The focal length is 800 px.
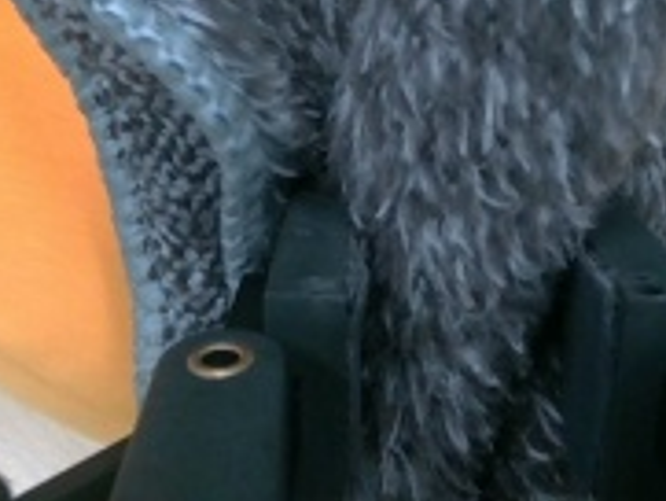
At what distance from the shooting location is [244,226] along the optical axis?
0.093 metres

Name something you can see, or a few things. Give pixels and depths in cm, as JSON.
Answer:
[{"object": "grey fuzzy cover", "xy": [428, 16], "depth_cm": 7.6}]

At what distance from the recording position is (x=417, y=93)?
7.8 cm

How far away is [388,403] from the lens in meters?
0.087

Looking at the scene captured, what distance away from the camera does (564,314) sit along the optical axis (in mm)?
82

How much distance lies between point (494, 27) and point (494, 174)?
14 mm

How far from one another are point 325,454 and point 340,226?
2.3 centimetres

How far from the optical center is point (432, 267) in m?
0.081

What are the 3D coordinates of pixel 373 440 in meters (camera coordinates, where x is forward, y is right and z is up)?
(0.088, 0.005, -0.020)

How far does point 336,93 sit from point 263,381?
0.034 metres

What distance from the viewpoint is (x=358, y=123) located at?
83 millimetres

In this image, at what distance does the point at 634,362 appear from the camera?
73 mm

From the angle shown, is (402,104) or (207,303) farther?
(207,303)

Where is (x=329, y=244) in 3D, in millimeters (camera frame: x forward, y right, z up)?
(81, 0, 1)

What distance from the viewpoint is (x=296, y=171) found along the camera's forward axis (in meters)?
0.093

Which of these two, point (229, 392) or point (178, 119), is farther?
point (178, 119)

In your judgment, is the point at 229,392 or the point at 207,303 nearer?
the point at 229,392
